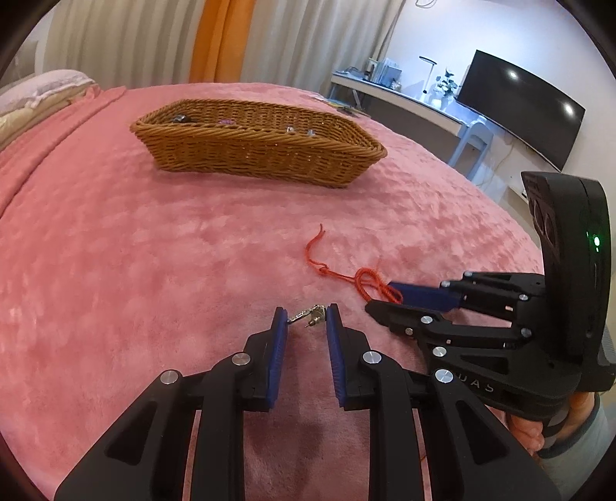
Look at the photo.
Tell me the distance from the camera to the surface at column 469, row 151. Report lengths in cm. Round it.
133
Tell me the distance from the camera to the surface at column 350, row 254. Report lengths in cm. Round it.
19
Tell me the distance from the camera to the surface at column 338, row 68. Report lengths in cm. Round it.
170
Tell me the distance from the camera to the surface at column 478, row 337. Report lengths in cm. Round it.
9
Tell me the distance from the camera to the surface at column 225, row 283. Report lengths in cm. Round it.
14
